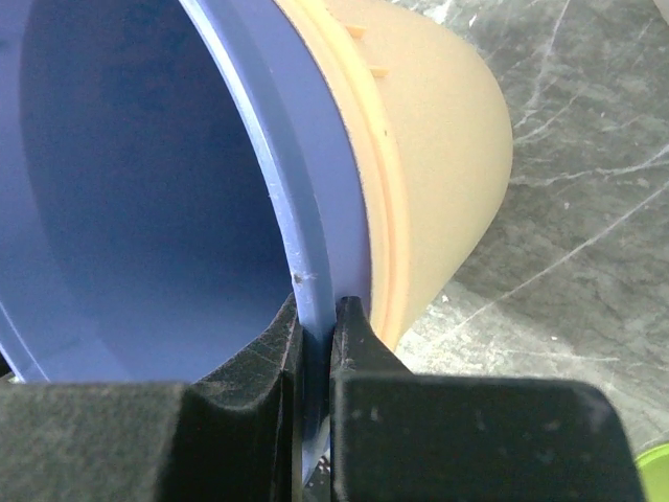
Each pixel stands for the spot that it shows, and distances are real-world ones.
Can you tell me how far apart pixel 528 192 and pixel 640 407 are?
18.4 centimetres

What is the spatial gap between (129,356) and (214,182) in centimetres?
11.7

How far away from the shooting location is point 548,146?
1.226ft

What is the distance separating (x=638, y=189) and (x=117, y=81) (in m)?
0.36

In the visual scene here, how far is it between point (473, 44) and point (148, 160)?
311 mm

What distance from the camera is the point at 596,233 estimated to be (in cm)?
35.0

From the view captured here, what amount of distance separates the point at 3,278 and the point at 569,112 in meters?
0.41

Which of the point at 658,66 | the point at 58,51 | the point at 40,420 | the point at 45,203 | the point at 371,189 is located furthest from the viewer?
the point at 658,66

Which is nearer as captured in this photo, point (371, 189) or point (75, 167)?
point (371, 189)

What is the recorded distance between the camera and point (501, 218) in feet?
1.29

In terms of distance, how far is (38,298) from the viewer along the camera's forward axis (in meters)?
0.26

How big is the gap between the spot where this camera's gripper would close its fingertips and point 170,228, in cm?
17.6

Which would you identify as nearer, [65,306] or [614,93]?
[65,306]

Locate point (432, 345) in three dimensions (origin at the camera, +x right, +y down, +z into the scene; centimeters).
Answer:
(9.2, 8.9, 42.6)

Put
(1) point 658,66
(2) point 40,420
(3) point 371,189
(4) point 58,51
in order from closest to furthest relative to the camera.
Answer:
(2) point 40,420 < (3) point 371,189 < (4) point 58,51 < (1) point 658,66

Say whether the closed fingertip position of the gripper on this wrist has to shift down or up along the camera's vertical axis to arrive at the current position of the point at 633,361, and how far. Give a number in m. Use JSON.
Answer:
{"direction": "down", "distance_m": 0.064}

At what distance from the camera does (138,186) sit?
27.7 centimetres

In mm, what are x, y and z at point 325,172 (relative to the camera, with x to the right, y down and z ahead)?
(-2, -21, 120)

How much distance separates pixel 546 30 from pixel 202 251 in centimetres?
33.6

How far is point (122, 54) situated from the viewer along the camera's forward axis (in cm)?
23.3

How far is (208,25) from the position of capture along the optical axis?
101 millimetres

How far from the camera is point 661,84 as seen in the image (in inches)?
12.95

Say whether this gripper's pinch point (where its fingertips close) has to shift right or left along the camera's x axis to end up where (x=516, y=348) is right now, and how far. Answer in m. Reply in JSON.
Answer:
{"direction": "right", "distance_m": 0.158}

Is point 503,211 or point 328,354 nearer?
point 328,354

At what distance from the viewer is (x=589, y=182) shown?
35.5 cm

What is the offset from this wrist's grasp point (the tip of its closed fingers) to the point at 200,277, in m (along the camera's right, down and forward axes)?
(-0.083, -0.001, 0.143)

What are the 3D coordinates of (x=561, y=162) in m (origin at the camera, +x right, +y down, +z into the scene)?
(0.187, -0.073, 0.367)
